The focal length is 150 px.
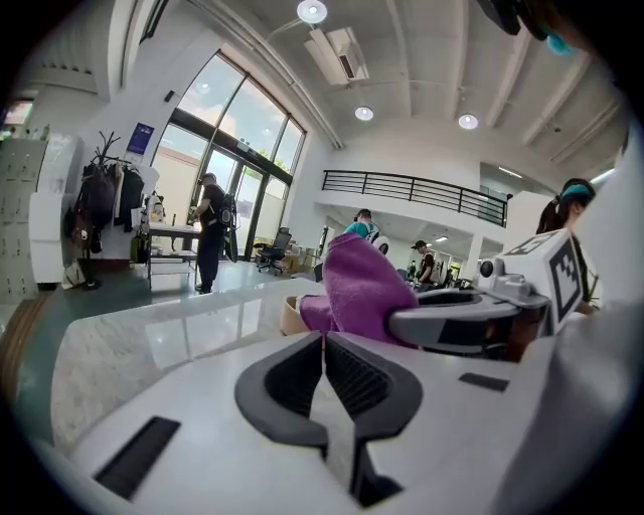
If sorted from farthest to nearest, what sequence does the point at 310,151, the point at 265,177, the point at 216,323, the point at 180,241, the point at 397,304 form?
the point at 310,151 > the point at 265,177 > the point at 180,241 > the point at 216,323 > the point at 397,304

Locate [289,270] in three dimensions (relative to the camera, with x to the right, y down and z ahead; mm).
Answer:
(-867, 377, 4099)

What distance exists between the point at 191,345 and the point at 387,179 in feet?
18.39

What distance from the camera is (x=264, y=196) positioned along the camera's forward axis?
3960 millimetres

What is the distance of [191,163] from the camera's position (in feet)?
6.91

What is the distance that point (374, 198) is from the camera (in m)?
4.58

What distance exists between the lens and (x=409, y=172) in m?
4.13

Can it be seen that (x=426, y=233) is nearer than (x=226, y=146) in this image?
No

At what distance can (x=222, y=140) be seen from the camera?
2.44 meters

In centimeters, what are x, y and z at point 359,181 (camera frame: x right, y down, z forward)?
(135.0, -261.4, 490.3)

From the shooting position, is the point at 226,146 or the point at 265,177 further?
the point at 265,177

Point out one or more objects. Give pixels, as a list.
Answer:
- coat rack [100, 196]

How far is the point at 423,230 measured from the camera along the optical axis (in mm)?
5006

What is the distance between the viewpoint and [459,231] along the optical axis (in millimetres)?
3740

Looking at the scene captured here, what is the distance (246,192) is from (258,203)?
0.45 m

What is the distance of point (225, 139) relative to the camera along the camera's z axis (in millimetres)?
2477

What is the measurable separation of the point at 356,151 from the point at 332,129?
120.3 centimetres

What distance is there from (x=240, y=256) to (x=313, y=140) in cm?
446.3
